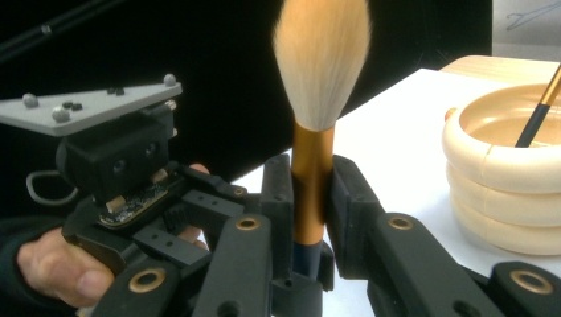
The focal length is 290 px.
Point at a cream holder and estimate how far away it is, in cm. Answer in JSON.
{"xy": [503, 176], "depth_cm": 17.9}
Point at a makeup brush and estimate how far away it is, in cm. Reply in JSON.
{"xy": [322, 29], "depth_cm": 7.4}
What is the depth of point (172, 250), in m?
0.13
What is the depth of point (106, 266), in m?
0.14
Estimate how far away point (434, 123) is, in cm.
37.7
